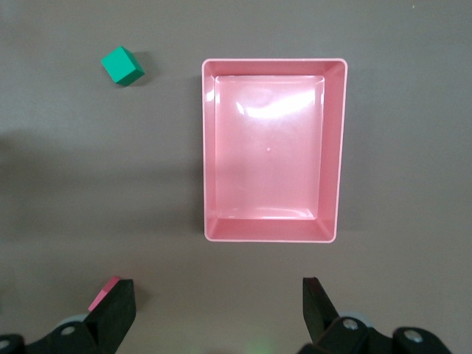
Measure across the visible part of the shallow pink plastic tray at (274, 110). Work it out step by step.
Real span ≈ 32.6 cm
Edges: (274, 59), (274, 240)
Apparent span = 240 - 59 = 181 px
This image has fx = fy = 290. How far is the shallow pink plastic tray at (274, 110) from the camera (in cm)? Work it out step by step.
Distance = focal length × real span / apparent span = 290 × 32.6 / 181 = 52.2 cm
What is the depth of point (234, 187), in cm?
61.3
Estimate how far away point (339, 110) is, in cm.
49.1
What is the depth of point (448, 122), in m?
0.569
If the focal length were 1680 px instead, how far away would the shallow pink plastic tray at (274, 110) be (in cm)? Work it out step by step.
Distance = focal length × real span / apparent span = 1680 × 32.6 / 181 = 302.6 cm
